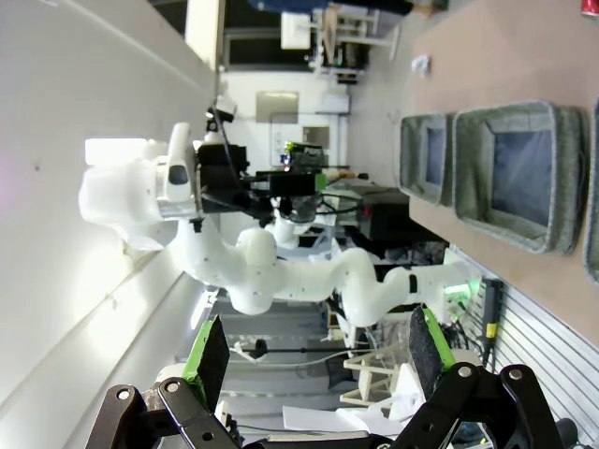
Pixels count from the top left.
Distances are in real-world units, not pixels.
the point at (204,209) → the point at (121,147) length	2.72 meters
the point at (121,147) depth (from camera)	2.66 meters
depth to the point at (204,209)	0.44 meters
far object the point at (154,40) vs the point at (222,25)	the point at (222,25)
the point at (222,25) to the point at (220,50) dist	0.55 meters
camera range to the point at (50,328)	1.64 meters
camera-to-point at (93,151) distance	2.21 meters
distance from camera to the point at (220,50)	6.03 meters
